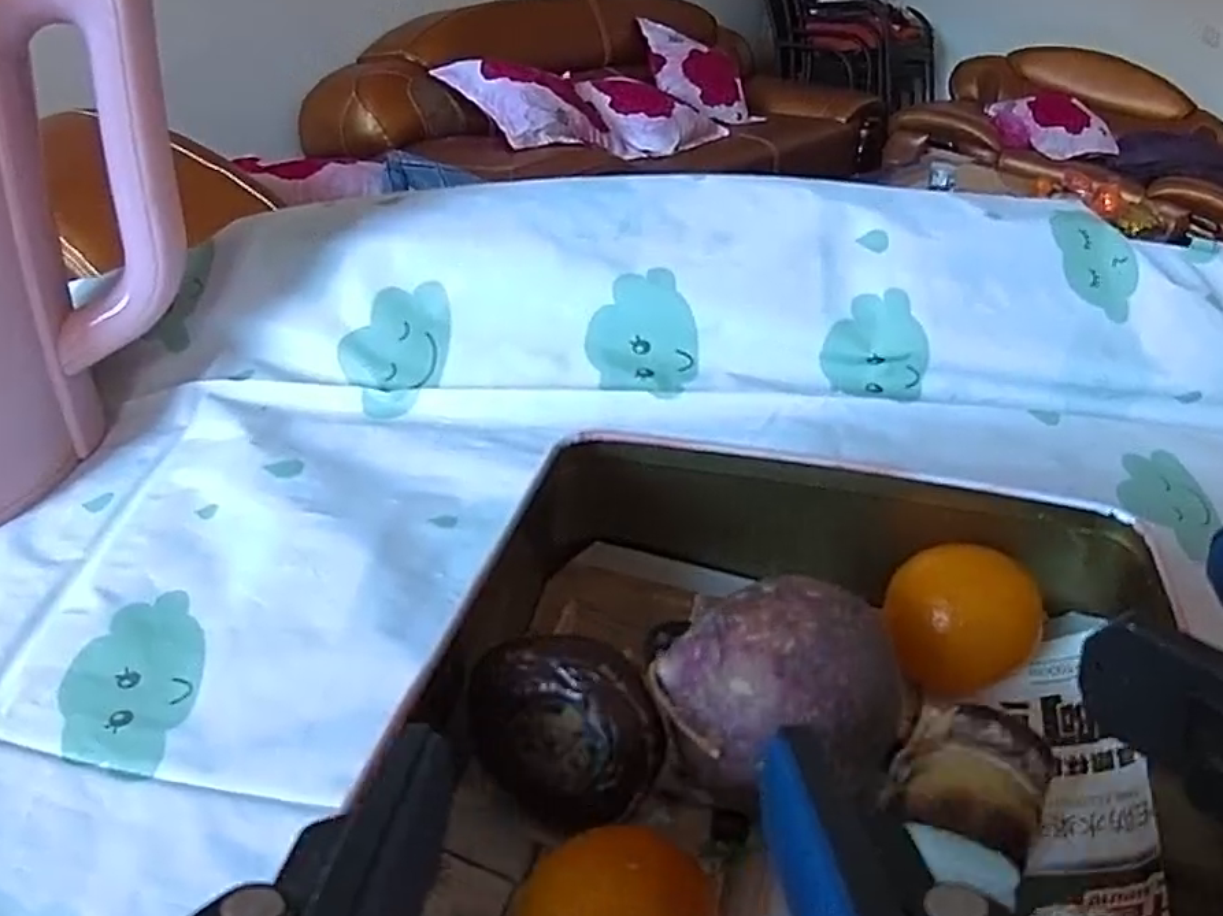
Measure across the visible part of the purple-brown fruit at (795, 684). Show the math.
Real size ≈ 4.4 cm
Endpoints: (674, 729), (892, 649)
Apparent size = √((892 - 674)² + (729 - 649)²) = 232 px
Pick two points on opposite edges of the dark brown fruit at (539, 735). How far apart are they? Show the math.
Real size ≈ 3.6 cm
Endpoints: (473, 744), (662, 719)
Apparent size = √((662 - 473)² + (744 - 719)²) = 191 px
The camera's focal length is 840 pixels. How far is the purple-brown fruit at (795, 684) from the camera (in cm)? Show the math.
Depth = focal length × real size / apparent size = 840 × 4.4 / 232 = 15.9 cm
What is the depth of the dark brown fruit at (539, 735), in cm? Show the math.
Depth = focal length × real size / apparent size = 840 × 3.6 / 191 = 15.8 cm
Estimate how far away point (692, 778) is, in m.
0.15
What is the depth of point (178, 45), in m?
1.73
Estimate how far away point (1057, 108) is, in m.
2.64
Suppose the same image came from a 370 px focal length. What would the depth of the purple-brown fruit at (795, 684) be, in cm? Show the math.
Depth = focal length × real size / apparent size = 370 × 4.4 / 232 = 7.0 cm
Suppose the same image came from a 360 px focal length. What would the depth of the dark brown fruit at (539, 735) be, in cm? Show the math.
Depth = focal length × real size / apparent size = 360 × 3.6 / 191 = 6.8 cm
